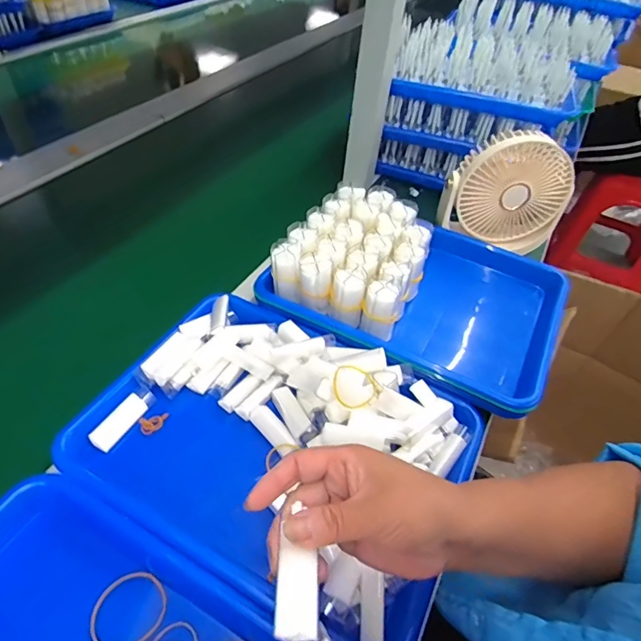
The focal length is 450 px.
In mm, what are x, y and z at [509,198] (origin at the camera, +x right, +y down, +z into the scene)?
(249, -161, 599)

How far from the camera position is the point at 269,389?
459 mm

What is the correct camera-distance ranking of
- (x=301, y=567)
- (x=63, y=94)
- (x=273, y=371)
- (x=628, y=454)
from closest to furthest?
(x=301, y=567), (x=628, y=454), (x=273, y=371), (x=63, y=94)

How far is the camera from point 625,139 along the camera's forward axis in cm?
148.5

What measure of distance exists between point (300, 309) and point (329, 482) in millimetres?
252

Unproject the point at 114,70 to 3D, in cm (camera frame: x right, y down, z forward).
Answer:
(-60.6, -73.5, 133.7)

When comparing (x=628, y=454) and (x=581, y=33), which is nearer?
(x=628, y=454)

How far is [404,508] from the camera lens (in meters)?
0.257

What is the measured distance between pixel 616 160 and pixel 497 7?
1.012 meters

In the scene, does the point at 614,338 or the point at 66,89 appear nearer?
the point at 614,338

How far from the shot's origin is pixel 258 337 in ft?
1.608

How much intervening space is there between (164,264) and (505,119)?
0.567 metres

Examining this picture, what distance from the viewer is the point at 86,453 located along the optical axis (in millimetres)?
402

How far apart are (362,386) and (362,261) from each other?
0.471 ft

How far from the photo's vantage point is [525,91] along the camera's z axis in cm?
66.2

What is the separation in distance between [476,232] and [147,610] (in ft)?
1.916

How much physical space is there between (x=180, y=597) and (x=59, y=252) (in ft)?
1.816

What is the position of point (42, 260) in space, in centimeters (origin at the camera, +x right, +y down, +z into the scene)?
(-41.9, -9.1, 68.7)

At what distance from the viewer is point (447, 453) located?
0.412m

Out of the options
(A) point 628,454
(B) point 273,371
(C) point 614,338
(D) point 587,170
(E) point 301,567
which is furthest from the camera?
(D) point 587,170

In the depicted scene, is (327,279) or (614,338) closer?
(327,279)

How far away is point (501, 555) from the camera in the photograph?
0.946 ft

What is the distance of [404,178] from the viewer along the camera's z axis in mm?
773
